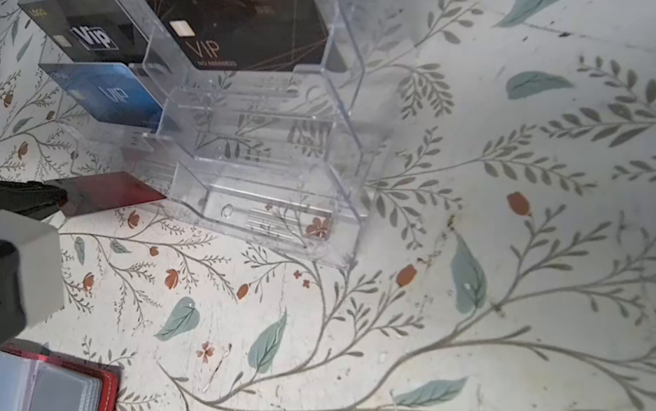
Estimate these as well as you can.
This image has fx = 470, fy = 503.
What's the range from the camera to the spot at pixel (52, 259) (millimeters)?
Estimated at 135 mm.
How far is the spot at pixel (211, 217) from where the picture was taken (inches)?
Estimated at 10.6 in.
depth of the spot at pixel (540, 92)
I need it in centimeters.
About 22.0 cm from the camera.
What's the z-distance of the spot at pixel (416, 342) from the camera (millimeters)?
It's roughly 207 mm from the lens.
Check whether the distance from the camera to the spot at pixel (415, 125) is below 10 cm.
nope
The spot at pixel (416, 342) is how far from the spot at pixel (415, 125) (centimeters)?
They're about 9.3 cm apart.
